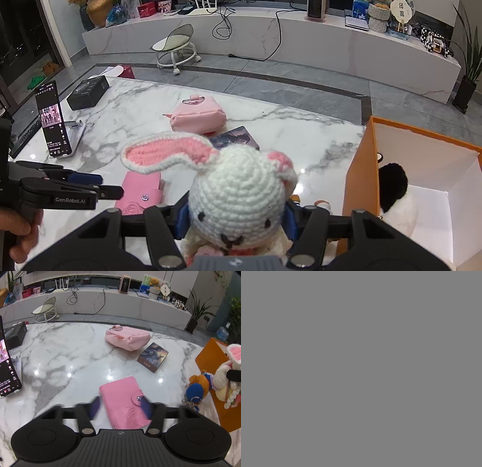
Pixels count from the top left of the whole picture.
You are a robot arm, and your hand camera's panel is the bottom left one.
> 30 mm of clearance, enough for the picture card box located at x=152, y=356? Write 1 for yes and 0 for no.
0
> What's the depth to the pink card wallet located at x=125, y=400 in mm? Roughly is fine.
202 mm.
